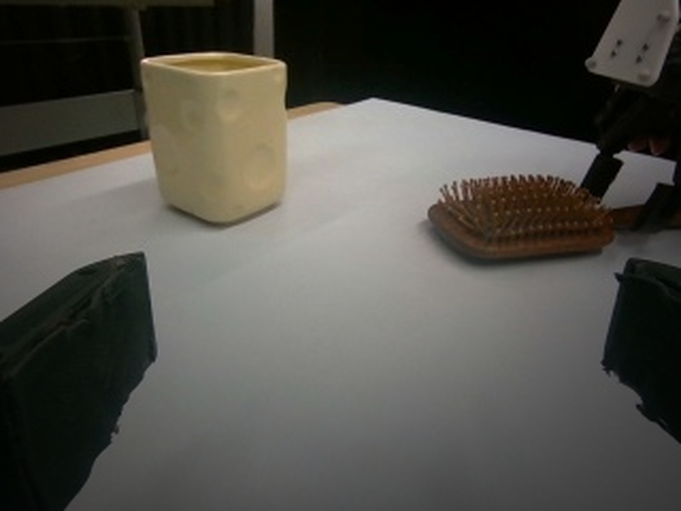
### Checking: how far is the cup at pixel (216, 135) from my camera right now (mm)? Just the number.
306

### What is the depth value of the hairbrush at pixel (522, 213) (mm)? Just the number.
322

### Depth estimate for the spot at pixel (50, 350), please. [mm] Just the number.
62

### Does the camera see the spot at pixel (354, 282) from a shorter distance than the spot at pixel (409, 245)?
Yes

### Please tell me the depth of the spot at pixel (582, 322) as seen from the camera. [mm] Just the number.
269

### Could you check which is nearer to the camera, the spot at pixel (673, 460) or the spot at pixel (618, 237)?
spot at pixel (673, 460)

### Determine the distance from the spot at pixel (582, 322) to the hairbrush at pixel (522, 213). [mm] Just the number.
87

